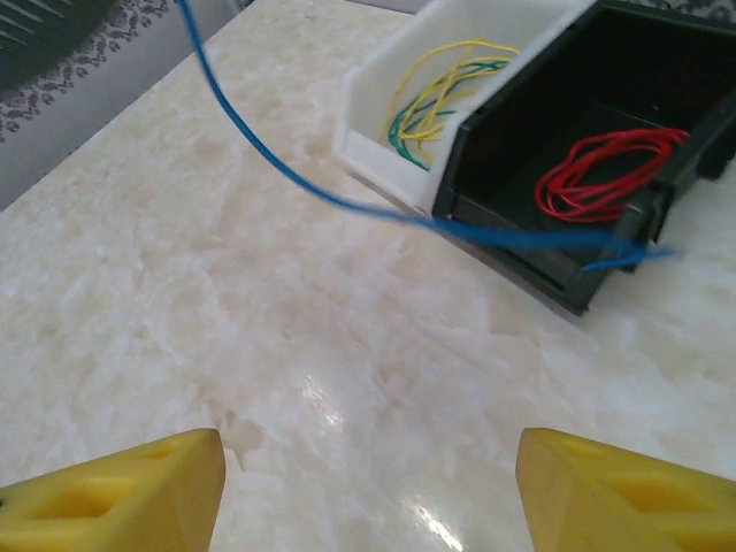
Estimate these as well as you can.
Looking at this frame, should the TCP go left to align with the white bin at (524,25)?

No

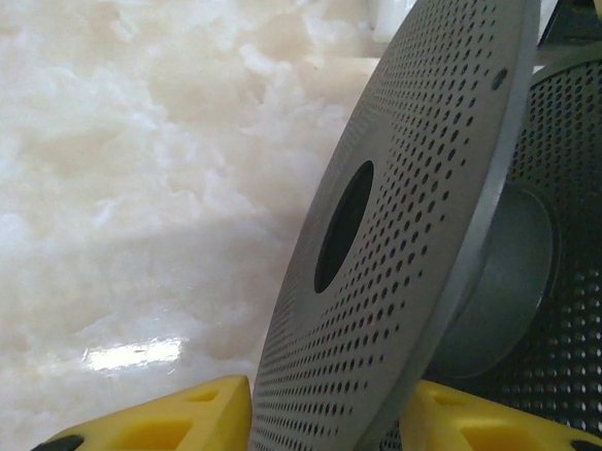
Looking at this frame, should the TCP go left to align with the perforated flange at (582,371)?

No

